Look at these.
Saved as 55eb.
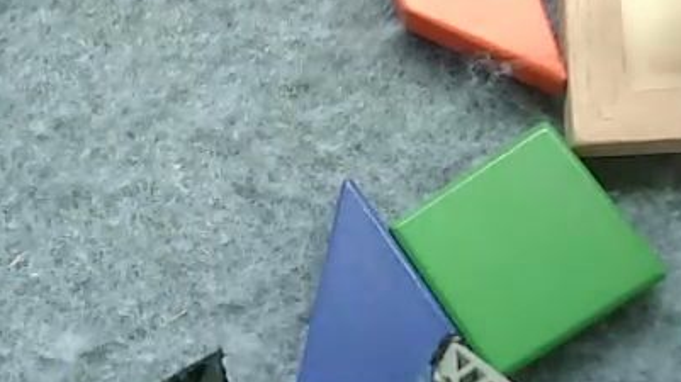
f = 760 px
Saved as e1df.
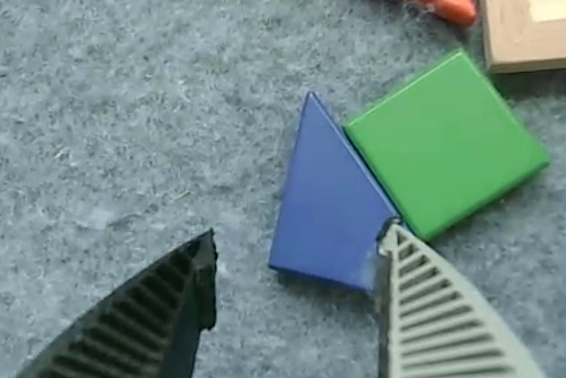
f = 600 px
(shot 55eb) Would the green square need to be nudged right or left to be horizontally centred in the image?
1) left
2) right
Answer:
1
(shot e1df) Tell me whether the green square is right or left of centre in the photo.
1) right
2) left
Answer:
1
